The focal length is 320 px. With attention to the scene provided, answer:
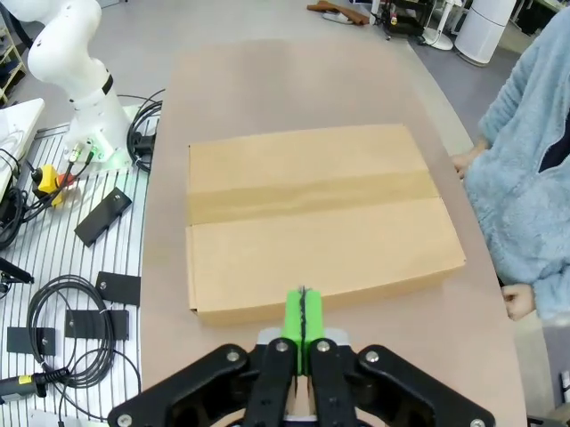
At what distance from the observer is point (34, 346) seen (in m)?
0.477

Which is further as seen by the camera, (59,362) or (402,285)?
(59,362)

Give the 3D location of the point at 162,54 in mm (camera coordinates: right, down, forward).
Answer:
(-973, -1314, 2139)

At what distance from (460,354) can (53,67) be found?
2.757 ft

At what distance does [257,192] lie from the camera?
0.411 m

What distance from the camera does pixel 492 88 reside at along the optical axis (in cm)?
221.6

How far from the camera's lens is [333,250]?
0.376 m

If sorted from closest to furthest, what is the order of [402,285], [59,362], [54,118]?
[402,285] → [59,362] → [54,118]

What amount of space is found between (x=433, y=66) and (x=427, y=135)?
2187 millimetres

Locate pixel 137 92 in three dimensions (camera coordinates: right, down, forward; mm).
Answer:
(-1026, -888, 1913)

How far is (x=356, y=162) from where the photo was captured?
1.448 ft

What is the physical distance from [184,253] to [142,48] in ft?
8.219

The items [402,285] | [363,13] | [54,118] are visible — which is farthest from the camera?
[363,13]

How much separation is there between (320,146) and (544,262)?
50.1 cm

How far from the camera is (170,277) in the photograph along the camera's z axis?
455 mm

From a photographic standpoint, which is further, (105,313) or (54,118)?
(54,118)

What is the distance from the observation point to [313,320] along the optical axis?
0.122m

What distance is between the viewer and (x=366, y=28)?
2460 mm

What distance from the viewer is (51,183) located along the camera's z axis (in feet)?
2.033

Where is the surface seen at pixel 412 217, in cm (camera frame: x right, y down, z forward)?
(16.9, -0.5, 40.2)

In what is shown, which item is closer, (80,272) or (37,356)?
(37,356)

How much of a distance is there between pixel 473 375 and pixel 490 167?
42.1 cm

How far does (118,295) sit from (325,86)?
63.1cm
